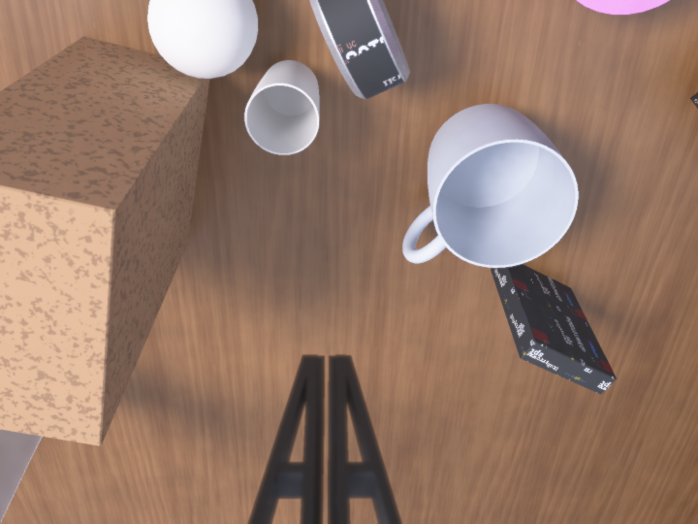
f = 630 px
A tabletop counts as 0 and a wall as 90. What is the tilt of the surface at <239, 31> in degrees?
around 51 deg
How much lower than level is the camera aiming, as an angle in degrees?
around 57 deg
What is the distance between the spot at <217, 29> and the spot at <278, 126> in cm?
around 8.8 centimeters
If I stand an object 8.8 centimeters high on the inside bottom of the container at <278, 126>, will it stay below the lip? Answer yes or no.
no
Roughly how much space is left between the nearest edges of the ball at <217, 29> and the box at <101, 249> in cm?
around 0.4 centimeters
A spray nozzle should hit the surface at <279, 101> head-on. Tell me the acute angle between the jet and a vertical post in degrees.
around 0 deg
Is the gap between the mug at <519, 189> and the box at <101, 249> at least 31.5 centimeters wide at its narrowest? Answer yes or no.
no
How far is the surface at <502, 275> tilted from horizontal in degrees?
around 90 deg
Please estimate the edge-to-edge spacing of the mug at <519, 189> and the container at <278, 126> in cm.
around 8.3 centimeters
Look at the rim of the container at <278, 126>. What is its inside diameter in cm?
around 4.4 centimeters
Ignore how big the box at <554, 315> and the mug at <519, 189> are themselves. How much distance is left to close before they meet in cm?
around 4.2 centimeters
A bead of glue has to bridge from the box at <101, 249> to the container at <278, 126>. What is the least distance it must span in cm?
around 3.3 centimeters
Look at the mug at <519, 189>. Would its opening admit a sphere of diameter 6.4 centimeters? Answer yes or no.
yes
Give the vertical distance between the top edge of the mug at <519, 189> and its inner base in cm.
around 7.7 centimeters
